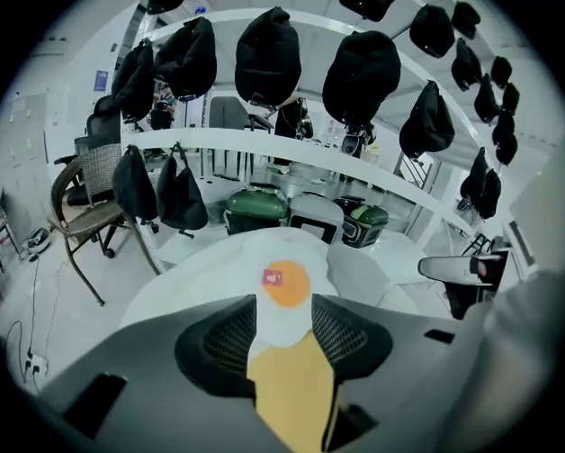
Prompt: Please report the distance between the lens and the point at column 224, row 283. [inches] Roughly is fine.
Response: 13

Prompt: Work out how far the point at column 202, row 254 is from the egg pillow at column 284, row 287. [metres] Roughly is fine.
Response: 0.25

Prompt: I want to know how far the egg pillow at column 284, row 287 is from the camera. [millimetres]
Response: 338

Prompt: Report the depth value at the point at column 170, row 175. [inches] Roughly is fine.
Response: 11

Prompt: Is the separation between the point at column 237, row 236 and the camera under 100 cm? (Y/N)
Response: Y

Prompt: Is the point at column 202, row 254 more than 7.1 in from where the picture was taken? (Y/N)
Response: Y

